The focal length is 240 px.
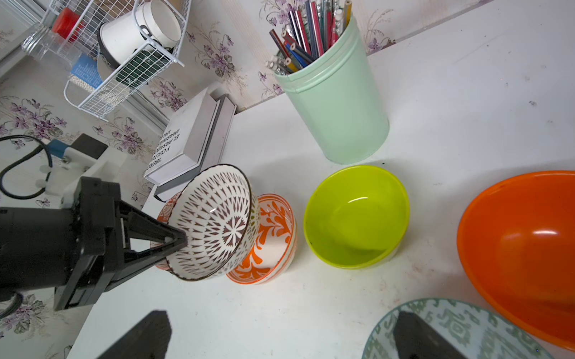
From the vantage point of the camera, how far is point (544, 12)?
33.0 centimetres

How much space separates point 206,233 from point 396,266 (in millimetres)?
212

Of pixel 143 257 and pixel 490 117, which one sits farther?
pixel 490 117

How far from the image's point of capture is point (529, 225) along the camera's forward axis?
19.8 cm

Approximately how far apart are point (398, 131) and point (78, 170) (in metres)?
0.385

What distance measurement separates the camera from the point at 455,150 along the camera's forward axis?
0.950 ft

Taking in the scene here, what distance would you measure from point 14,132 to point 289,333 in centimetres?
71.9

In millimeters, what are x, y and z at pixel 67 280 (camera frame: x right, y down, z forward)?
(-164, 70, 170)

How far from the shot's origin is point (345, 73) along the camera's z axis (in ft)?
0.871

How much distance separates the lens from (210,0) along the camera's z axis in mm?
504

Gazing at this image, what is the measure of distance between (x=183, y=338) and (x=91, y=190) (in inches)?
10.74

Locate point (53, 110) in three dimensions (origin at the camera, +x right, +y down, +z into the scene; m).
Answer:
(-0.591, -0.162, 0.586)

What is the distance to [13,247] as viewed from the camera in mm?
147

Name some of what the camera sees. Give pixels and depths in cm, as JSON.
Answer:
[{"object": "black-and-white bowl", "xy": [215, 227], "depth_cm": 28.3}, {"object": "orange scroll-pattern bowl", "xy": [266, 242], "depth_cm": 34.4}, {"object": "grey-green bowl", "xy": [511, 349], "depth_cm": 15.6}]

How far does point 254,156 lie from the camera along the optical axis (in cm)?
50.1

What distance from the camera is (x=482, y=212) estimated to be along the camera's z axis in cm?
19.6

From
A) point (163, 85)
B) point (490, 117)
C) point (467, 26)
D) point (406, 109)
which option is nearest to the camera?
point (490, 117)

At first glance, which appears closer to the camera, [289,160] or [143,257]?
[143,257]
